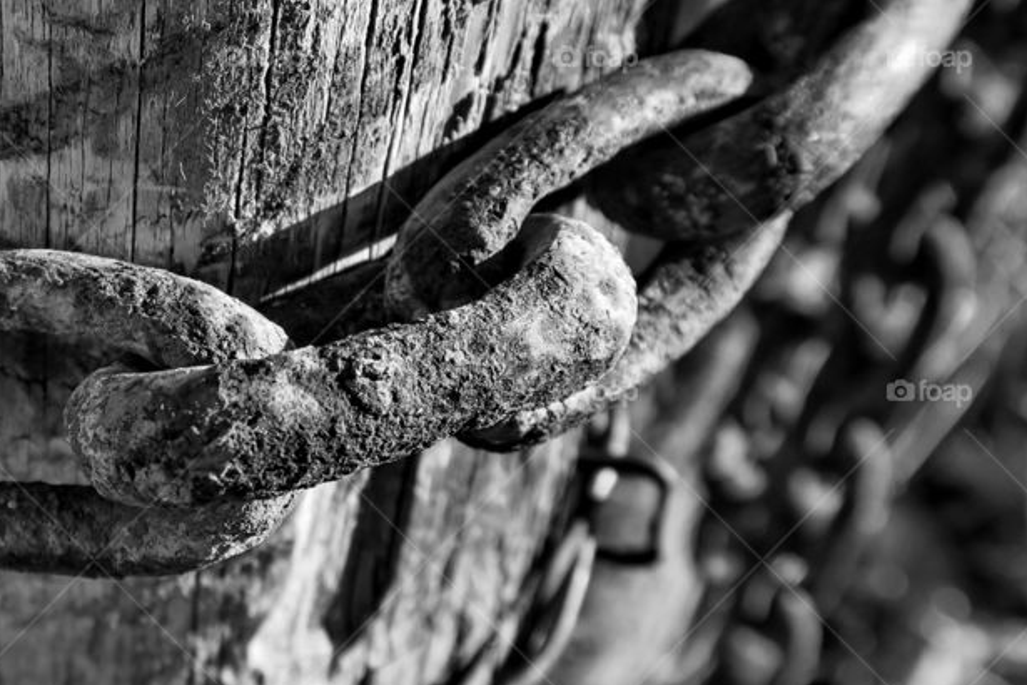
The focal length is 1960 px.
Query: i need the depth for the metal ring at (363, 386)
Answer in centimeters. No need to be exact.
Result: 32
Query: Would pixel (536, 299) be more than 20 centimeters from the camera in this shot? Answer yes or no.
Result: yes
Query: What's the camera depth reading for pixel (29, 403) in centimeters? No need to be exact.
Result: 38
Query: How far does pixel (663, 323) lie from the point of view of this shot in centimeters? No need to be exact.
Result: 37
Query: what depth is pixel (461, 29) at
Answer in centimeters. No need to be exact.
Result: 36
Query: dist pixel (461, 29) to the metal ring at (363, 386) in centimeters? No need to be exact.
Result: 7
